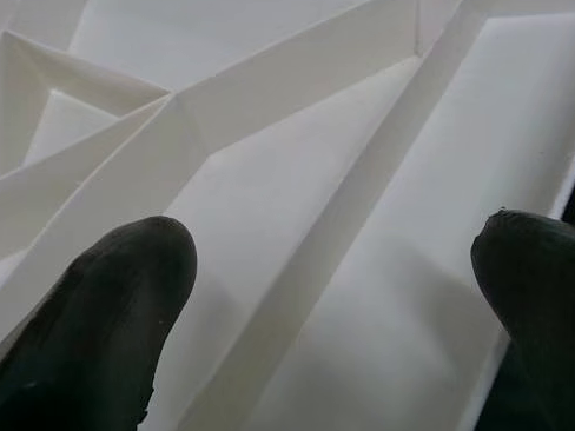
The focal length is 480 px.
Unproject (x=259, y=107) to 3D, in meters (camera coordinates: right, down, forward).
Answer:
(-0.011, -0.042, 0.186)

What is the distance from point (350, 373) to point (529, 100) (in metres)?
0.115

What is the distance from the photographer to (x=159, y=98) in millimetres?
175

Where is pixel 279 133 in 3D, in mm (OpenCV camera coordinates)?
(-3, -33, 190)

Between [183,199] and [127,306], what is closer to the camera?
[127,306]

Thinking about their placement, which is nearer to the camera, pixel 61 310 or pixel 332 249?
pixel 61 310

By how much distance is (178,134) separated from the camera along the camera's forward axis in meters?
0.176

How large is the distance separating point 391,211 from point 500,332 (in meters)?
0.062

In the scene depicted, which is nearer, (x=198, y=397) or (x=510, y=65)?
(x=198, y=397)

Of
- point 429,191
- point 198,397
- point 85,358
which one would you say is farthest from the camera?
point 429,191

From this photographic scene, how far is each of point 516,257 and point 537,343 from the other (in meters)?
0.016

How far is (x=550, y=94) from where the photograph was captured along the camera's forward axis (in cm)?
16.6

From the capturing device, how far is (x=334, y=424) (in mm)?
128

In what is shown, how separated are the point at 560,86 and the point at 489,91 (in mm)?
24

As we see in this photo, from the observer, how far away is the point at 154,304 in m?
0.081

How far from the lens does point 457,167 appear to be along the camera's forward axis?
6.43 inches

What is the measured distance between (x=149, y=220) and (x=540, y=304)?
0.072m

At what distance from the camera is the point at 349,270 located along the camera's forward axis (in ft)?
0.501

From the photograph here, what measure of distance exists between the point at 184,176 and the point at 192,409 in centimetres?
9.4

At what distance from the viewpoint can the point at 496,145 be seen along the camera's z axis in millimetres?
163

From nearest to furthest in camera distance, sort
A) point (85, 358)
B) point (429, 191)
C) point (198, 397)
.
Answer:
point (85, 358)
point (198, 397)
point (429, 191)

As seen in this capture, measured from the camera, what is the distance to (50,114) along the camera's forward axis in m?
0.215

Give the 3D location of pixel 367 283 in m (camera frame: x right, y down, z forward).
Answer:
(0.025, 0.021, 0.149)
